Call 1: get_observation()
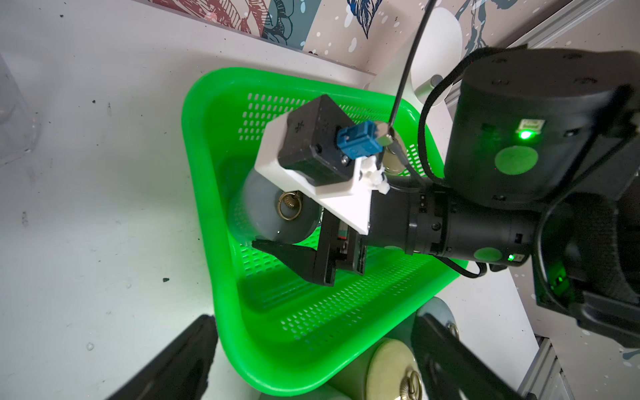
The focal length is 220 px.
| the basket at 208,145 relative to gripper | 8.7 centimetres to the left, 4.0 centimetres up, 11.6 centimetres forward |
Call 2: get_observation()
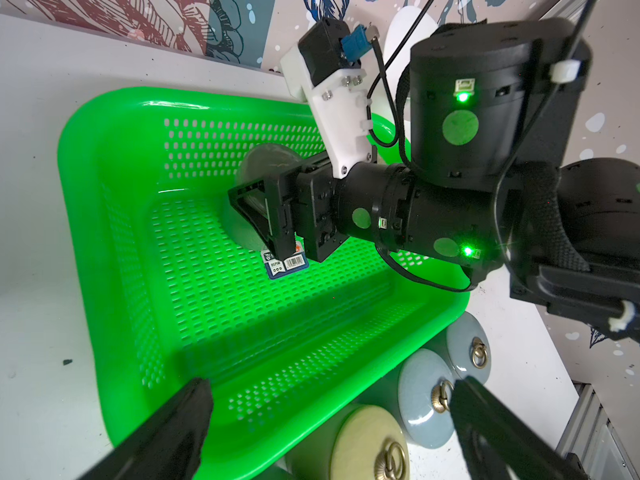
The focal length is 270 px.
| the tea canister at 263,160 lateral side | left |
